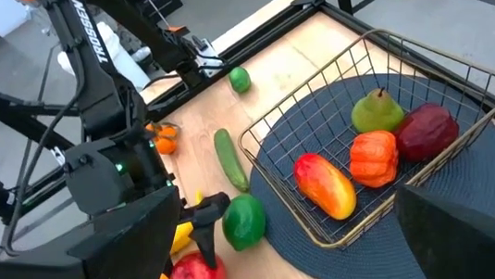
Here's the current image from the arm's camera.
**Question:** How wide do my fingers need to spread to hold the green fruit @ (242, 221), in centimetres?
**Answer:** 7.0 cm.

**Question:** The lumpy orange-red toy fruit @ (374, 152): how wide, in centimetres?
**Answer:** 6.2 cm.

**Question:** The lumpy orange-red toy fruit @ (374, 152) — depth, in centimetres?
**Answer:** 39.7 cm.

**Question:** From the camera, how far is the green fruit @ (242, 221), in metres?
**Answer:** 0.443 m.

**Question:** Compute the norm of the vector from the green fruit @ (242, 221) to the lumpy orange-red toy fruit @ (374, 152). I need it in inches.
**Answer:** 8.3 in.

